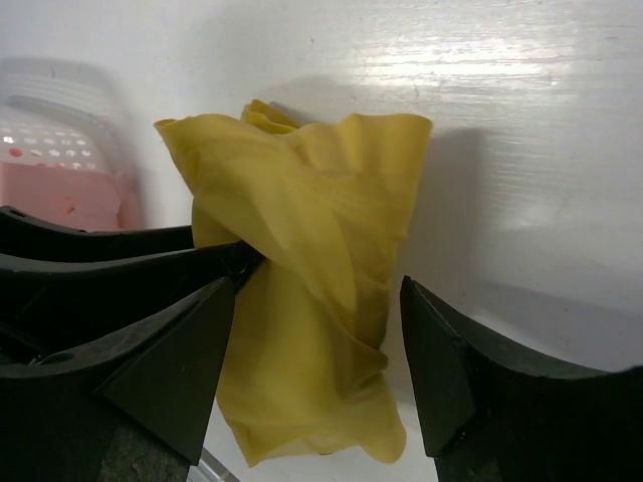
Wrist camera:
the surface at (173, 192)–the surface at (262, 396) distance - 16.6 centimetres
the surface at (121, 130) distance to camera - 30.7 centimetres
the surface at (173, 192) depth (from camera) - 27.7 centimetres
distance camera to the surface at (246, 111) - 18.3 centimetres
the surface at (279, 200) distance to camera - 14.5 centimetres
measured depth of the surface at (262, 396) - 17.4 centimetres
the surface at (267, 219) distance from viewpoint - 14.8 centimetres
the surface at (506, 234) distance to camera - 13.8 centimetres
